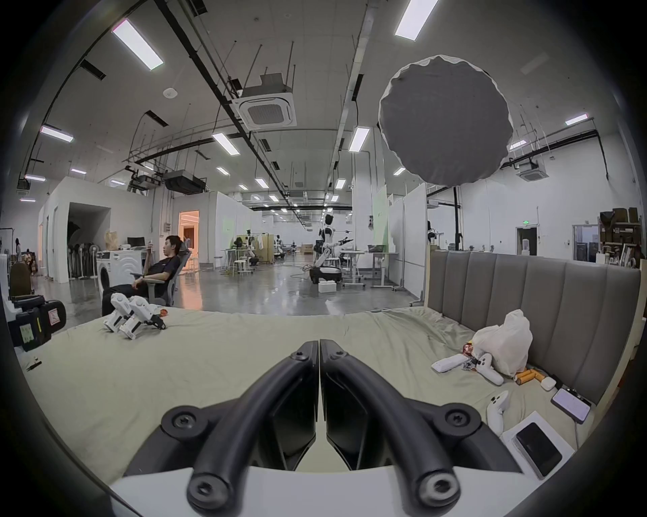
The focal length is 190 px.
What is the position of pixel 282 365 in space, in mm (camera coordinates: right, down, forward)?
(-18, 46, 74)

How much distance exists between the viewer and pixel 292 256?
704.6cm

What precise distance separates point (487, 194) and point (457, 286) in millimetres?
7223

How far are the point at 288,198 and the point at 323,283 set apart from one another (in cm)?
519.6

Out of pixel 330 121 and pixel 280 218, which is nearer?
pixel 330 121

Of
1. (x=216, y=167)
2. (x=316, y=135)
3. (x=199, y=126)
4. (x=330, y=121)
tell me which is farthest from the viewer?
(x=216, y=167)

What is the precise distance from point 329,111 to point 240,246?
5166 mm

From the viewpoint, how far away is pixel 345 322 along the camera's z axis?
91.0 centimetres

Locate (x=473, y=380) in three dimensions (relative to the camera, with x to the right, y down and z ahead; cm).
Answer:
(43.6, 35.5, 36.7)

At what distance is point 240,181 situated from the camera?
23.999ft

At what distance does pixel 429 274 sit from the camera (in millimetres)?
1040

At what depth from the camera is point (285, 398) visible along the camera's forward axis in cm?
6.0

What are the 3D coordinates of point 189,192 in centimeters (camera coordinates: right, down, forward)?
(-516.9, -258.6, 591.2)

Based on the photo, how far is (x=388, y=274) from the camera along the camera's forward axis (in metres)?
4.398

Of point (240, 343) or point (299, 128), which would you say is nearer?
point (240, 343)

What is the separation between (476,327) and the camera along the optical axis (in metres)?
0.620

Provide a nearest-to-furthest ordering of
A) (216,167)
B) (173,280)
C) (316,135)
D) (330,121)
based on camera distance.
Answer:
1. (173,280)
2. (330,121)
3. (316,135)
4. (216,167)

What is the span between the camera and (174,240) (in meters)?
1.675

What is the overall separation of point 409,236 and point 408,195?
0.733 m

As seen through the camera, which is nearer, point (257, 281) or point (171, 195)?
point (257, 281)

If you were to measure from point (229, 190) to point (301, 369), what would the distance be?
8.496m

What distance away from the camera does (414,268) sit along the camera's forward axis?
2902 mm

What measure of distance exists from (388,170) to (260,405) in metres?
7.796
